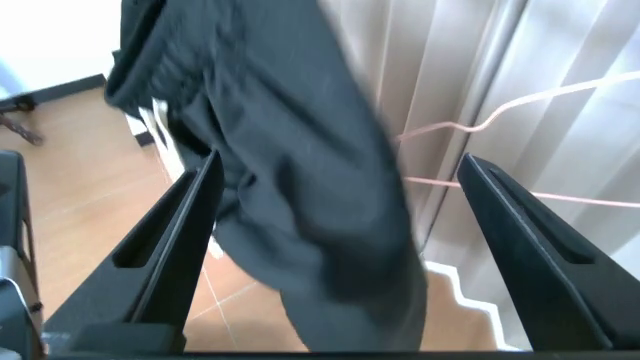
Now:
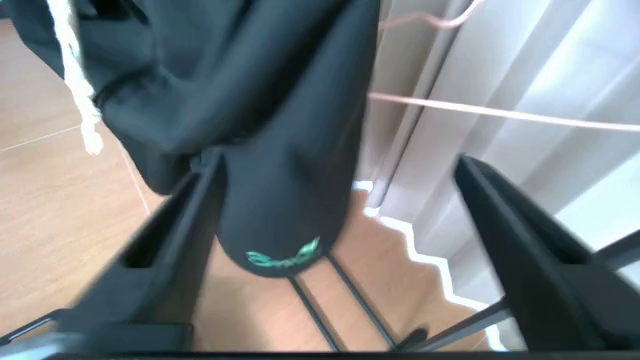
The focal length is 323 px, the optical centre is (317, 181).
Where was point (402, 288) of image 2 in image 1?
[450, 335]
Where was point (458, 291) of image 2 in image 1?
[509, 339]
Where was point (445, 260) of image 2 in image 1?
[495, 306]
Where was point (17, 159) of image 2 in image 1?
[88, 215]
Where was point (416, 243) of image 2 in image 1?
[462, 288]
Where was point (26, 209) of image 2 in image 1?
[94, 260]
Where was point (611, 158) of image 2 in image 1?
out of view
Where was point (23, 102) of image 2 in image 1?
[93, 164]
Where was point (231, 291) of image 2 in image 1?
[278, 339]
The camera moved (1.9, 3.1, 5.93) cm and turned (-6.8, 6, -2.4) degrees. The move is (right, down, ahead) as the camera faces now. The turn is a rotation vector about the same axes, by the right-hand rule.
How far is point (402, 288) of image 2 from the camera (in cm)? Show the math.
Same point in image 1: (450, 335)
Lens distortion: small
With the camera's turn undone = (450, 335) rotated by (6.8, -6, 2.4) degrees = (402, 290)
Shift in y = 290 - 288 = 2 px, too small to triangulate
Depth by eye ~ 117.4 cm
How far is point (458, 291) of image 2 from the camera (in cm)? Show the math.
Same point in image 1: (509, 339)
Lens distortion: small
With the camera's turn undone = (509, 339) rotated by (6.8, -6, 2.4) degrees = (453, 294)
Shift in x = 453 - 458 = -5 px, too small to triangulate
Depth by eye ~ 115.6 cm
